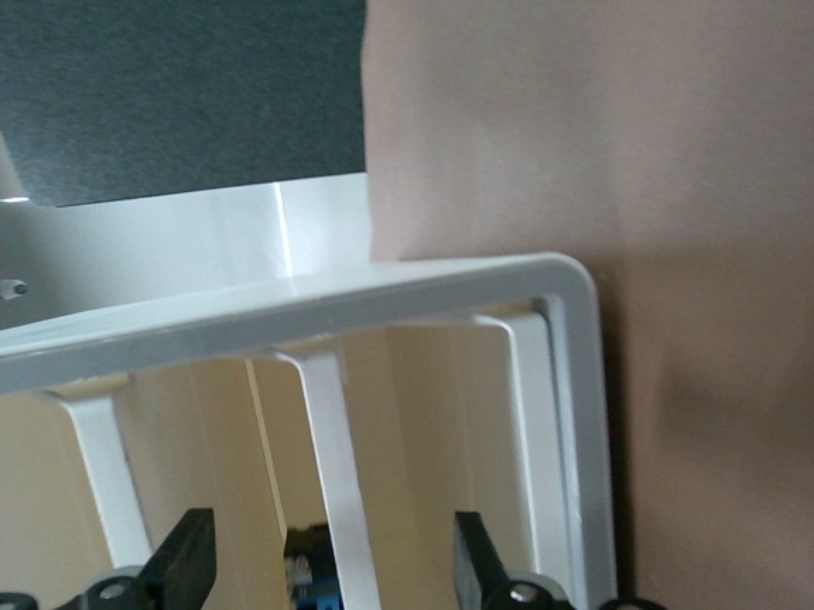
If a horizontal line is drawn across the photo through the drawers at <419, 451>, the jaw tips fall below it.
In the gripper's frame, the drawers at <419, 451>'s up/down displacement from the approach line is 2 cm up.
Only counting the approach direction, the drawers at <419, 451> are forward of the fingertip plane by 4 cm.
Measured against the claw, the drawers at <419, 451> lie right.
